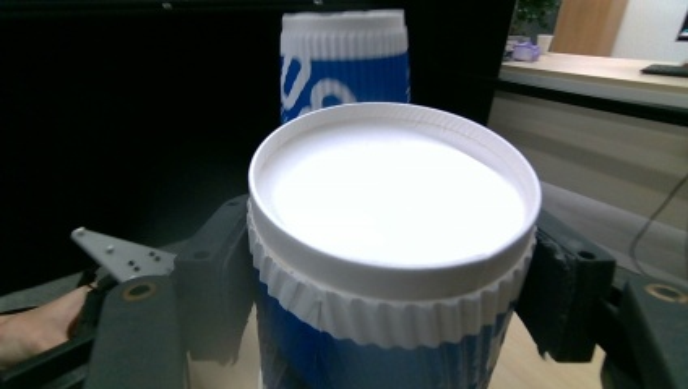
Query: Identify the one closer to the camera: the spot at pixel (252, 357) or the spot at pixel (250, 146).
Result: spot at pixel (252, 357)
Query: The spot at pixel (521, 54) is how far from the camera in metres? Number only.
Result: 1.69
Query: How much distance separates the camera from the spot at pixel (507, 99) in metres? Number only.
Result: 1.63
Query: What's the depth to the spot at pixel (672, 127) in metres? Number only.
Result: 1.17
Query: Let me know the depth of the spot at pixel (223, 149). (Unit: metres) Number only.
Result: 1.37
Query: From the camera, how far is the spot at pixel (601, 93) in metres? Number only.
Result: 1.28
